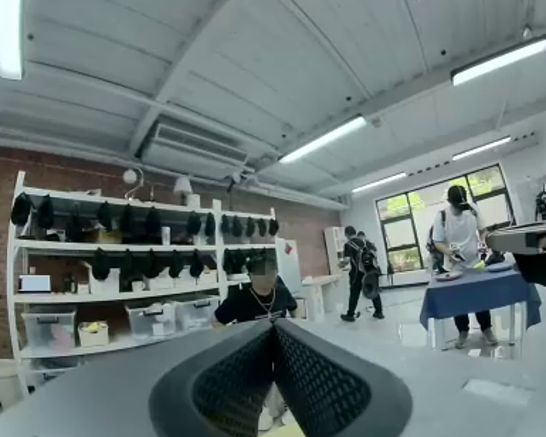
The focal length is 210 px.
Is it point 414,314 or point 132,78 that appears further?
point 414,314

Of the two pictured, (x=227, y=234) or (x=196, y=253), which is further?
(x=227, y=234)

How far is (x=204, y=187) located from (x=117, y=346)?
8.480ft

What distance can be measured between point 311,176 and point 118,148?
3847 millimetres

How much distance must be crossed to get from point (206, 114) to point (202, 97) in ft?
0.991

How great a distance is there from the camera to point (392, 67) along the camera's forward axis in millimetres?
1862

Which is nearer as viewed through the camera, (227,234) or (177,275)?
(177,275)

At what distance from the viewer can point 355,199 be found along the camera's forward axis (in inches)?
254.72

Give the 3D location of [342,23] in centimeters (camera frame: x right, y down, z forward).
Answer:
(59.7, -167.3, 138.6)

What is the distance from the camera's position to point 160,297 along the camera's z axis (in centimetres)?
209.8

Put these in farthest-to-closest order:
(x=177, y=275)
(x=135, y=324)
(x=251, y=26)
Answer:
(x=177, y=275) > (x=135, y=324) > (x=251, y=26)

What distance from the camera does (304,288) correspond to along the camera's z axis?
404.0 centimetres

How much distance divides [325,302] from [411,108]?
3946 mm

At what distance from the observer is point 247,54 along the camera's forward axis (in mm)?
1660

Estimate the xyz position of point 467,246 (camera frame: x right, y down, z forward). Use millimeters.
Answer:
(2014, 303, 1761)

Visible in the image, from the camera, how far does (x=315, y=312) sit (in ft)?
12.559

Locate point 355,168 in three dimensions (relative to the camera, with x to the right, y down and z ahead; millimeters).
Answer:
(1865, -1137, 4574)

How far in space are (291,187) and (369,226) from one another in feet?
9.069

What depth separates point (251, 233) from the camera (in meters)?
3.037

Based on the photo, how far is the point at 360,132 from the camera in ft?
10.363

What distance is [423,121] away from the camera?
2862mm

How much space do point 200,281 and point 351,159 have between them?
3.597m

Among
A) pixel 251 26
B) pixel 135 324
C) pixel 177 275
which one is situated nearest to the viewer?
pixel 251 26
